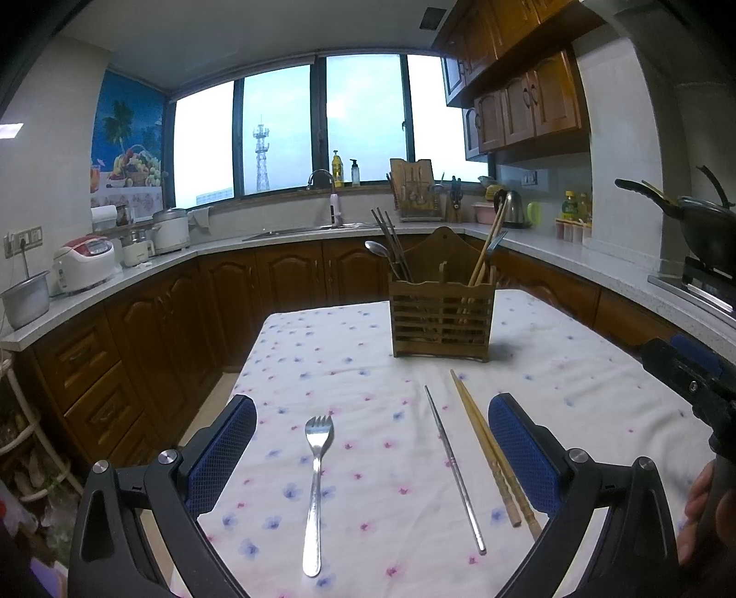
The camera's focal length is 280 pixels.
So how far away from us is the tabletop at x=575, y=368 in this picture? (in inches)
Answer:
roughly 13.3 inches
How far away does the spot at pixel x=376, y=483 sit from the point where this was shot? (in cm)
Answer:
roughly 21.6 centimetres
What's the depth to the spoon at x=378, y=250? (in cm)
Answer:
roughly 37.4 centimetres
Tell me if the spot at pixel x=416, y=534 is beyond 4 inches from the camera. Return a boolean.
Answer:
true
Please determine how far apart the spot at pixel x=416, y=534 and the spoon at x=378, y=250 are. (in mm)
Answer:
roughly 330 millimetres
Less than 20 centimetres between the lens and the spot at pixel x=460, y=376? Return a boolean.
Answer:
false
